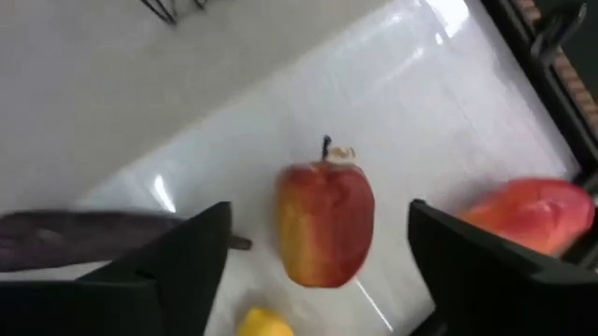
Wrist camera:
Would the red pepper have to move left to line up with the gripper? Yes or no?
yes
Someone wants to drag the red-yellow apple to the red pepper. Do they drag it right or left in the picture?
right
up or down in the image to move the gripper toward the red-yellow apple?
down
